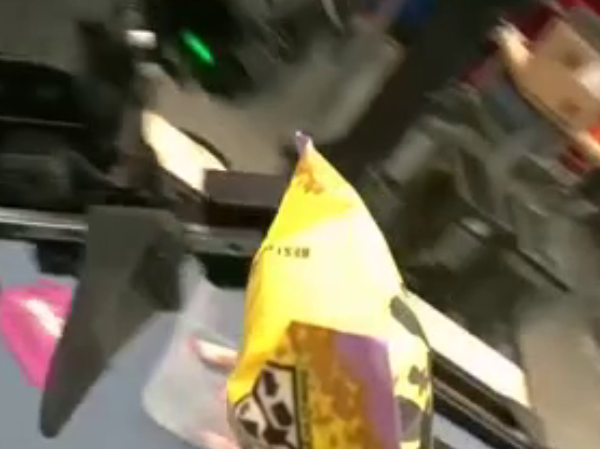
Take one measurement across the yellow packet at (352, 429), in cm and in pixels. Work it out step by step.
True span: about 2.1 cm
Endpoints: (237, 432), (431, 427)
Apparent span = sqrt((431 - 237)^2 + (432 - 427)^2) = 194 px
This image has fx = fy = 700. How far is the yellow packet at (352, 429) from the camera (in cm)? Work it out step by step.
Distance = focal length * true span / apparent span = 700 * 2.1 / 194 = 7.6 cm
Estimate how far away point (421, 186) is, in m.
2.434
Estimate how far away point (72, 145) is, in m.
0.246
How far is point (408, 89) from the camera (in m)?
0.536
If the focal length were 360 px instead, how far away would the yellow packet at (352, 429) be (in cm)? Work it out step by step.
Distance = focal length * true span / apparent span = 360 * 2.1 / 194 = 3.9 cm
